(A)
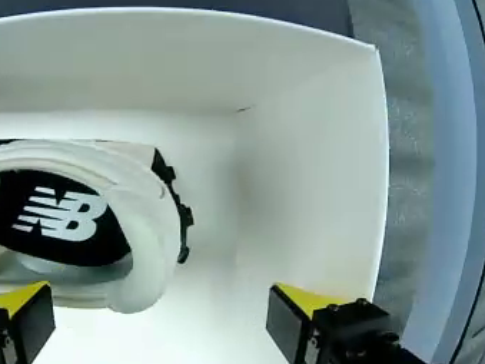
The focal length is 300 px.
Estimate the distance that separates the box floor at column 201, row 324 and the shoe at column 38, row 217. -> 14.8 cm
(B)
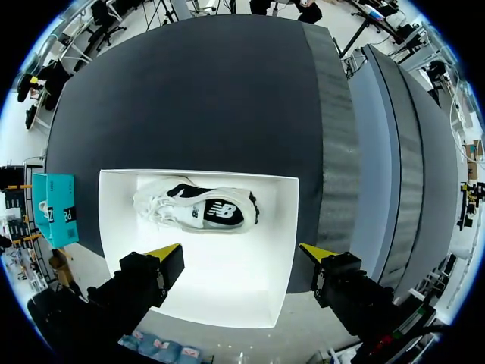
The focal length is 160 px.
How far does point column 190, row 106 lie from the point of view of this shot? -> 36.6 cm
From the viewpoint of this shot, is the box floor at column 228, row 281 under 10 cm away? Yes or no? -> no
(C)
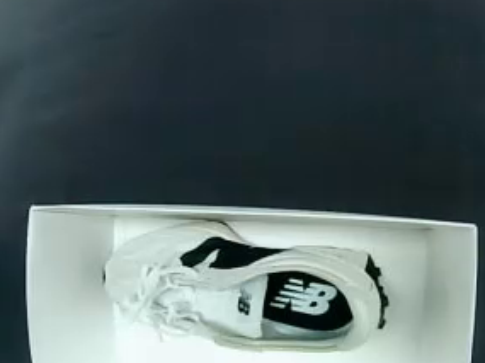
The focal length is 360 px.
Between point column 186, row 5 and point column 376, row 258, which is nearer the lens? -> point column 376, row 258
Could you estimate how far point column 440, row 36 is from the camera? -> 34.6 cm
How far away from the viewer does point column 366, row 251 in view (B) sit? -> 36.1 cm
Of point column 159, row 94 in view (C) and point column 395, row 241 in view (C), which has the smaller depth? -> point column 395, row 241 in view (C)
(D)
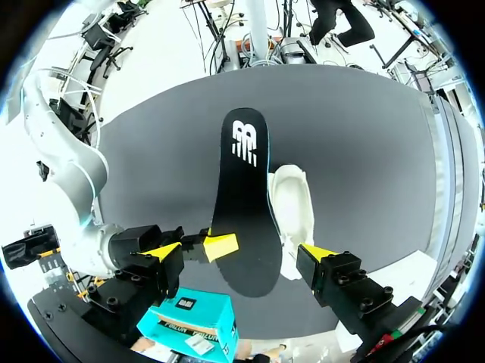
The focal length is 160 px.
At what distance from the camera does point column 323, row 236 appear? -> 37.2 cm
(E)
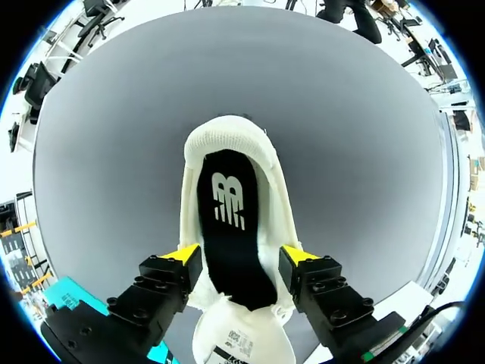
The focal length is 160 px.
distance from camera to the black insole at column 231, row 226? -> 15.7 cm
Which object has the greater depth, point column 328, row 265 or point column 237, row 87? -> point column 237, row 87
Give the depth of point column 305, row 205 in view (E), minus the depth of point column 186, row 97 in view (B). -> -17.1 cm
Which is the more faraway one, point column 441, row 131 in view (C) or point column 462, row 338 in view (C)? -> point column 441, row 131 in view (C)
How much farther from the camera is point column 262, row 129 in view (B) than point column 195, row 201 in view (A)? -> 15.0 cm
